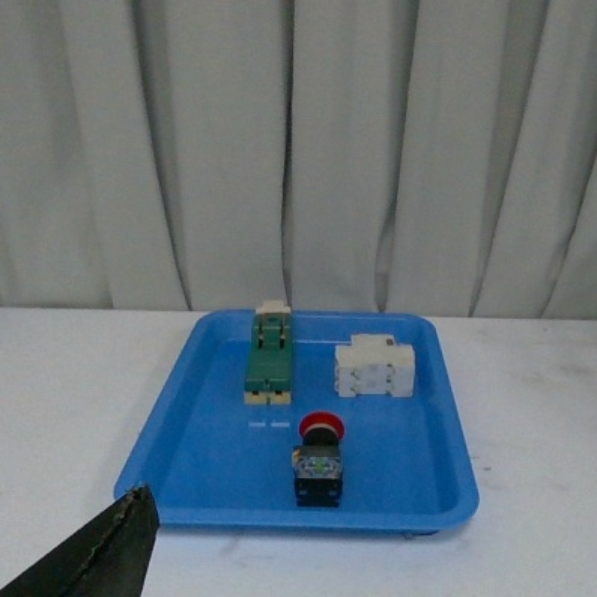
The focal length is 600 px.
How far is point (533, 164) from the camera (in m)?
0.64
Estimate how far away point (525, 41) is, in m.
0.59
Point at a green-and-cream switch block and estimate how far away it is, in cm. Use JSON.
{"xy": [268, 361], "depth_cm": 59.6}
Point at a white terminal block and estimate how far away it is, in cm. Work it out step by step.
Location: (375, 367)
Endpoints: (336, 364), (414, 366)
Apparent size = sqrt((414 - 336)^2 + (366 - 364)^2) = 78 px
Actual size: about 7.6 cm
Distance = focal length * actual size / apparent size = 600 * 7.6 / 78 = 58.5 cm
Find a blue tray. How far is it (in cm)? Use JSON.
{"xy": [208, 421], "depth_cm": 55.3}
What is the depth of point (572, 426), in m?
0.56
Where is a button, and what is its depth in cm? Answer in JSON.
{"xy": [316, 460], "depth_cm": 45.8}
